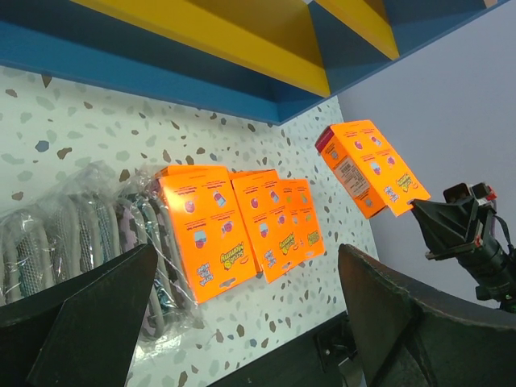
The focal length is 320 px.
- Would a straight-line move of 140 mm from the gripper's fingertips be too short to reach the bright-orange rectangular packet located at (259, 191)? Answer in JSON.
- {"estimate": true}
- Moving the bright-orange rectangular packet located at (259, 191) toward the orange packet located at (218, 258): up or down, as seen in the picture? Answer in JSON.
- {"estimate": "down"}
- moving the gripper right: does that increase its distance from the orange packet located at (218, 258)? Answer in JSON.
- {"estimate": true}
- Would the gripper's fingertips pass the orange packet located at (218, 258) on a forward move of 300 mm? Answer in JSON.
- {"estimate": true}
